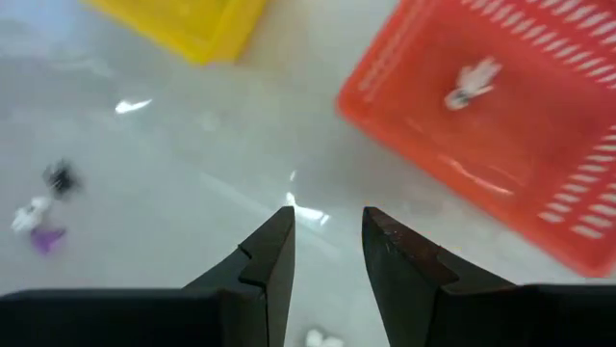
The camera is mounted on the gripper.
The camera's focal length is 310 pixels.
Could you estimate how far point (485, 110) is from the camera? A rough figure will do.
20 cm
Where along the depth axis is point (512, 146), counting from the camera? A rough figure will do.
20 cm
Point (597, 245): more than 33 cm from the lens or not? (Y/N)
N
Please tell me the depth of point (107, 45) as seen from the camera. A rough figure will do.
25 cm
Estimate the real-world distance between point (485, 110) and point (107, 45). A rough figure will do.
28 cm
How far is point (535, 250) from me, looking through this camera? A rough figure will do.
20 cm
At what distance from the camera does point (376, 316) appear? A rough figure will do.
22 cm
